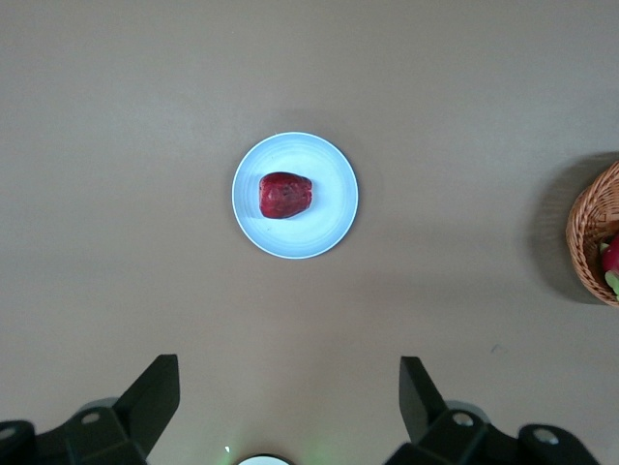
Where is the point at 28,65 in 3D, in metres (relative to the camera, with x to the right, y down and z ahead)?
(-0.454, -0.274, 0.595)

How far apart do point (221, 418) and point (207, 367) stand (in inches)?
4.13

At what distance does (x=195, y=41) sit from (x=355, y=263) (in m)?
0.44

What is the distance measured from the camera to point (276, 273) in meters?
0.64

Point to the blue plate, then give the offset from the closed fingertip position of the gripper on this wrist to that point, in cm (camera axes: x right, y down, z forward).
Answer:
(329, 218), offset (3.8, -9.2, 44.8)

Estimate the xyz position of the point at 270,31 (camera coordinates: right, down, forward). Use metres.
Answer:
(-0.065, -0.317, 0.576)

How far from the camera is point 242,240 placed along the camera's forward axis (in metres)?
0.63

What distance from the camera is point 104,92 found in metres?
0.60

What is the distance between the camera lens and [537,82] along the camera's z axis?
1.890ft

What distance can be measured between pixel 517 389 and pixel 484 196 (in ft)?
1.16

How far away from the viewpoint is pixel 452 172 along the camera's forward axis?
604 mm

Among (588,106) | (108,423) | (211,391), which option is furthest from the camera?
(211,391)

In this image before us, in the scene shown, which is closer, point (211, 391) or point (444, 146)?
point (444, 146)

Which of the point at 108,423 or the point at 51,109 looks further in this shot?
the point at 51,109

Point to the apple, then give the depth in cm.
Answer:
[285, 194], 54.9 cm

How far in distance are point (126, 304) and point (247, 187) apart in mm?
304

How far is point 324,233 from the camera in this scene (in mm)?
613

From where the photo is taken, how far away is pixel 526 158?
0.60 m

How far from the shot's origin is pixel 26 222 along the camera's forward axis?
0.64 meters
